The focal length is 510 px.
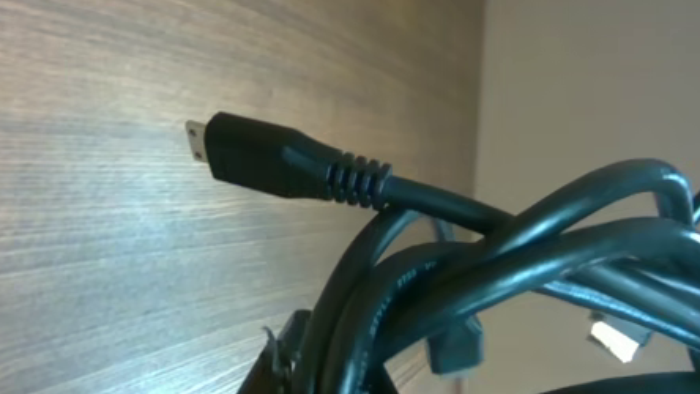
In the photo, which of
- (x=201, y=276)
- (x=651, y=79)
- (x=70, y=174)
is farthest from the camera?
(x=651, y=79)

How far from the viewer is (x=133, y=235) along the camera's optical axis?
29.5cm

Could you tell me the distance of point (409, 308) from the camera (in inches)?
3.46

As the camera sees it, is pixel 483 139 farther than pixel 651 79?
Yes

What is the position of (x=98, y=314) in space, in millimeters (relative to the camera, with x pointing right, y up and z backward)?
(-142, -66, -279)

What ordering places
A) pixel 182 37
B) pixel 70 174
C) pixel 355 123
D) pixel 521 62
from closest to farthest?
pixel 70 174 < pixel 182 37 < pixel 355 123 < pixel 521 62

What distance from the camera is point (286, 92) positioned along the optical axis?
0.412 m

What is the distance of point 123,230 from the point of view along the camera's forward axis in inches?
11.40

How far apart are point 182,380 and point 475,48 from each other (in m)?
0.679

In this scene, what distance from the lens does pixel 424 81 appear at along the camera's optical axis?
2.153ft

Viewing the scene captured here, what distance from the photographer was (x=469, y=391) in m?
0.919

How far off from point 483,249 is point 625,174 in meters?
0.034

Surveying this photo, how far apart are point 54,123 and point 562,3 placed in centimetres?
77.5

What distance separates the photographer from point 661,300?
0.315 ft

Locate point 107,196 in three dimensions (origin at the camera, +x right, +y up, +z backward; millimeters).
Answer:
(-136, 0, -278)

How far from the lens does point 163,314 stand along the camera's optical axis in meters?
0.320

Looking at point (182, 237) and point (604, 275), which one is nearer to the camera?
point (604, 275)

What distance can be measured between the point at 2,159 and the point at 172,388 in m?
0.184

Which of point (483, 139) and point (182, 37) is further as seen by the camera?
point (483, 139)

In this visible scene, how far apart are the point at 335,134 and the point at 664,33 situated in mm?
552

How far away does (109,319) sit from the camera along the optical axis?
28.6 centimetres

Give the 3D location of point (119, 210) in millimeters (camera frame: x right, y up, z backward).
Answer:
(-133, -8, -285)

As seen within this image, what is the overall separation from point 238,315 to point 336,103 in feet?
0.705
